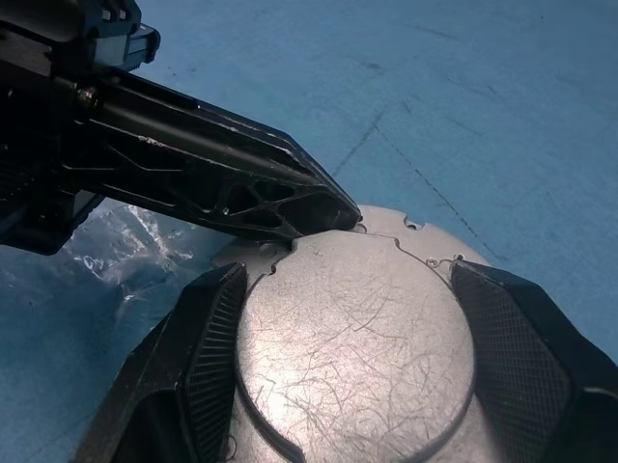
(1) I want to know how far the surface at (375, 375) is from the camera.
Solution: About 8 centimeters.
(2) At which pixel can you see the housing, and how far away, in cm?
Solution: (356, 338), 9 centimeters
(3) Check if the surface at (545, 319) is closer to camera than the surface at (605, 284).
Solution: yes
